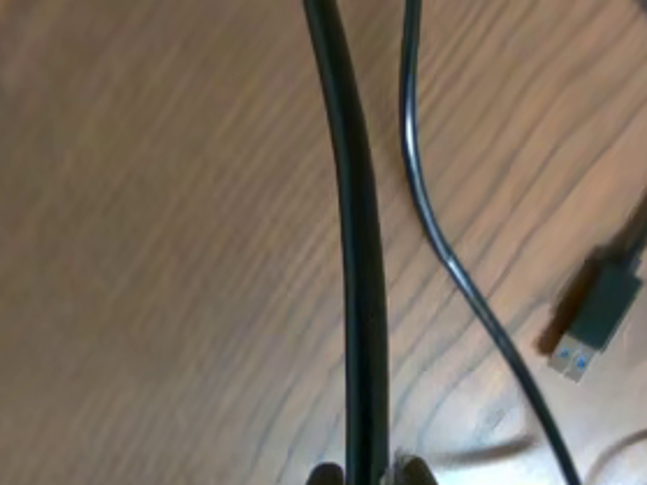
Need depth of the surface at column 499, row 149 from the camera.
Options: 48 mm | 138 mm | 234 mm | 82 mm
234 mm
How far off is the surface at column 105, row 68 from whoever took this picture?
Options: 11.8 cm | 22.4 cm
22.4 cm
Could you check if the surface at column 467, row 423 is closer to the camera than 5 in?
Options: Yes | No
No
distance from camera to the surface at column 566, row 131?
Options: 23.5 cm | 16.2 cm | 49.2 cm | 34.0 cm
23.5 cm
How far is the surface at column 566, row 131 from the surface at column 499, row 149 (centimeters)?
2.2 cm.
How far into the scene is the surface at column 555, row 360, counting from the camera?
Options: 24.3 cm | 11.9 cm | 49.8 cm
24.3 cm
